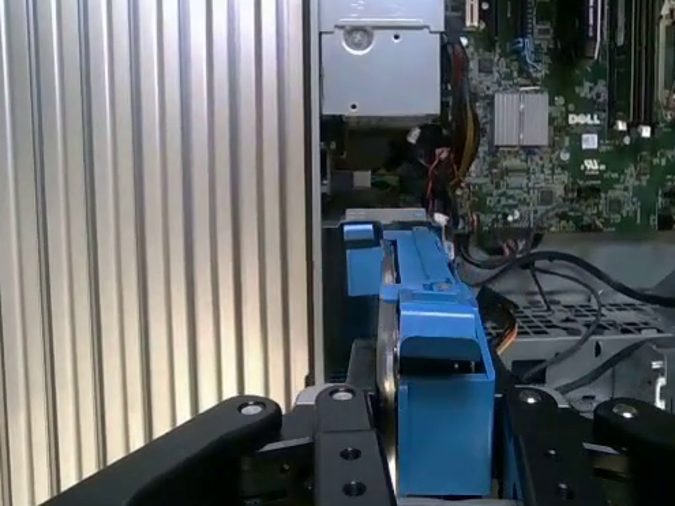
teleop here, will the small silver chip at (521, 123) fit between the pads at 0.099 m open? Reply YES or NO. YES
